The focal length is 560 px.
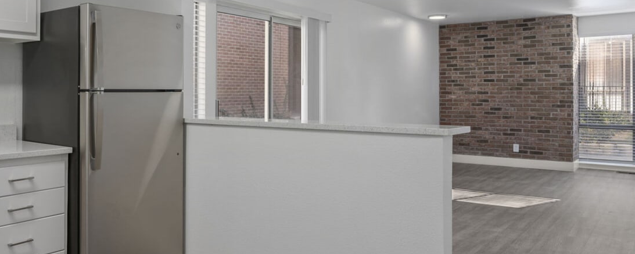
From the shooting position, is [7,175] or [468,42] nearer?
[7,175]

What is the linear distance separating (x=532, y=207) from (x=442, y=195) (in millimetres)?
3496

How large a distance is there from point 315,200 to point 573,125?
21.5ft

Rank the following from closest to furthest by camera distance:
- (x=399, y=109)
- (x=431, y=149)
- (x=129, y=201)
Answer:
(x=431, y=149)
(x=129, y=201)
(x=399, y=109)

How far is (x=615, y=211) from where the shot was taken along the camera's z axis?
5536mm

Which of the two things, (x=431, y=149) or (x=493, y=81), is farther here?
(x=493, y=81)

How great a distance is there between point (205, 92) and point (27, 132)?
1710mm

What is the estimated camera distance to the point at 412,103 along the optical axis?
327 inches

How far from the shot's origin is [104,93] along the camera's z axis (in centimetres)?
271

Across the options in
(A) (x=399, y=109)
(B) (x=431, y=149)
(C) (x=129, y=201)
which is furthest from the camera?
(A) (x=399, y=109)

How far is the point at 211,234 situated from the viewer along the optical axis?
3.18 m

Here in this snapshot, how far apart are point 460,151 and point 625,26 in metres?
2.74

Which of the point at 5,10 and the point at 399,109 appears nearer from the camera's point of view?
the point at 5,10

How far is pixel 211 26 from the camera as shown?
4545mm

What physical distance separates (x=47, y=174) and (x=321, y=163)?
1343 mm

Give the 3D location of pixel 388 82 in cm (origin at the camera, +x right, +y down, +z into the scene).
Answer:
(90, -60, 757)

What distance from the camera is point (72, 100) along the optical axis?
271 centimetres

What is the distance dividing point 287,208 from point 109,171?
0.93 metres

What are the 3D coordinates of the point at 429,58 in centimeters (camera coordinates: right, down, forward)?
(167, -105, 886)

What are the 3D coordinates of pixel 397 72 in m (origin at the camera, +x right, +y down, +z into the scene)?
(1.06, -0.74, 7.81)

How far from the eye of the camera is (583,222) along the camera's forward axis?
503 cm

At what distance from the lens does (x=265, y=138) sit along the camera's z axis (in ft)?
9.61

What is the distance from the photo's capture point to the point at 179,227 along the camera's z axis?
324 centimetres
